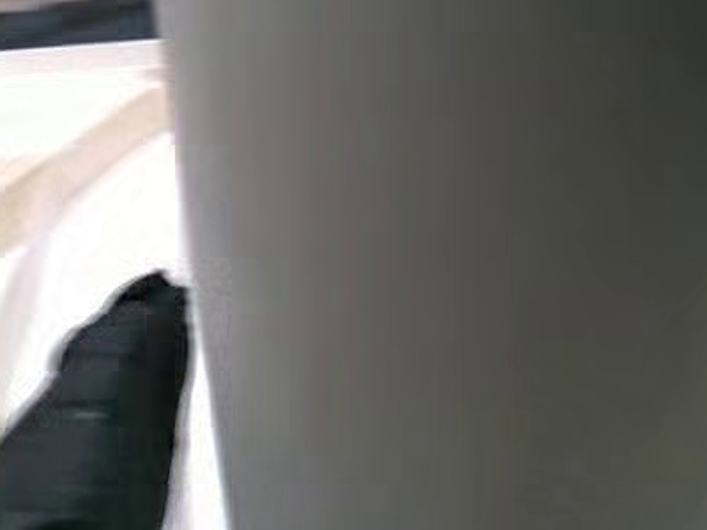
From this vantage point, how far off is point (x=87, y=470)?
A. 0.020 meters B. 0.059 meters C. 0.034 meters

B

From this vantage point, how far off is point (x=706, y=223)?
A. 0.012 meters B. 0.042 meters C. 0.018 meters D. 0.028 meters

B

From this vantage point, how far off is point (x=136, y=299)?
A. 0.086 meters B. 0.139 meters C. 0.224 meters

A

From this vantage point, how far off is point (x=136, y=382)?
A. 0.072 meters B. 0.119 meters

A

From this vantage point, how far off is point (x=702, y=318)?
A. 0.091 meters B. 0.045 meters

B

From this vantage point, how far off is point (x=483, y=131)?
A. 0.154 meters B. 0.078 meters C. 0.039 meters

C

